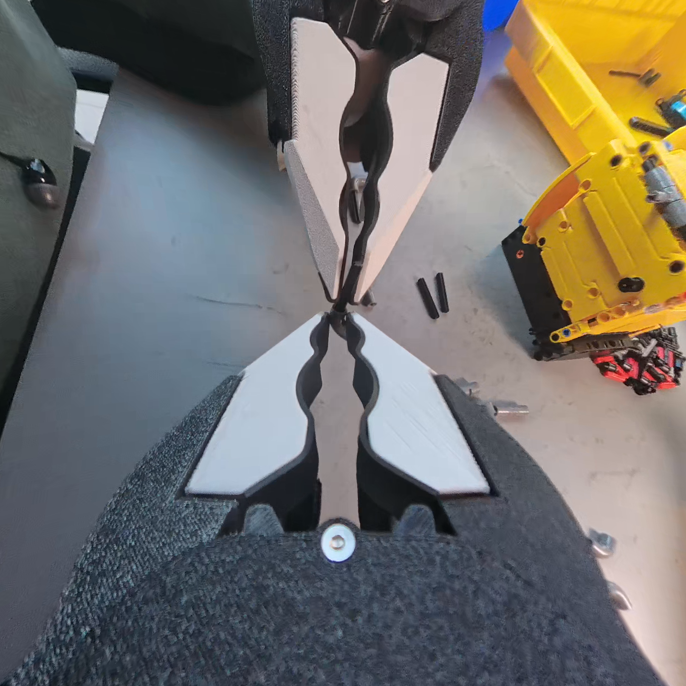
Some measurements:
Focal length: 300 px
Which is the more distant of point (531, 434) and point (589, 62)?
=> Point (589, 62).
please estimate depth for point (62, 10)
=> About 210 mm.
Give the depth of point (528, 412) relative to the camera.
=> About 199 mm.
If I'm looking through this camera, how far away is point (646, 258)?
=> About 152 mm.
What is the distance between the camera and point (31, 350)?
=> About 144 mm.
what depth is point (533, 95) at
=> About 329 mm.
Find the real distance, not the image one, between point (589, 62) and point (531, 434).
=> About 514 mm.
